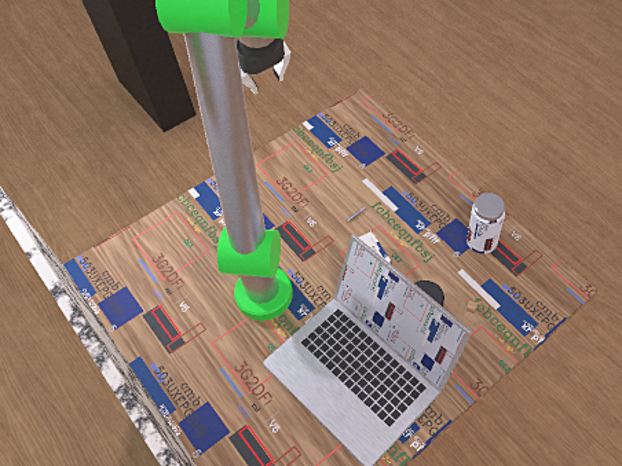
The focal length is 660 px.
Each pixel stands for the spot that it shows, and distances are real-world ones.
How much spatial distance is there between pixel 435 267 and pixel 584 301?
345mm

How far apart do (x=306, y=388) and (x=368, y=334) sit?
17.3 centimetres

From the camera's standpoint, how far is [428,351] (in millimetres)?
1323

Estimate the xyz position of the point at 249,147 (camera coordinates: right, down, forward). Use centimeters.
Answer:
(-10.3, -14.8, 116.6)

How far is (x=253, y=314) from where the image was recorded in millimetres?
1470

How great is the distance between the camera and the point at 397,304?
4.395 ft

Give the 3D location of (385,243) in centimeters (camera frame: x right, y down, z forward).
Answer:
(18.0, 2.7, 157.0)

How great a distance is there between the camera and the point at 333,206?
1644mm

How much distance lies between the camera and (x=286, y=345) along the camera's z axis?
4.731 ft

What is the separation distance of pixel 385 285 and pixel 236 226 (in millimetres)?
323

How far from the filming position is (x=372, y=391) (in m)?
1.364

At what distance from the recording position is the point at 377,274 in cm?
134.8

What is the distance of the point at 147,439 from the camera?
39.98 inches

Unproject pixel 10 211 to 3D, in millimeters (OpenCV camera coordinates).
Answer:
(-535, -40, 1276)

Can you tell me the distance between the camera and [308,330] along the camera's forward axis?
1.456 m
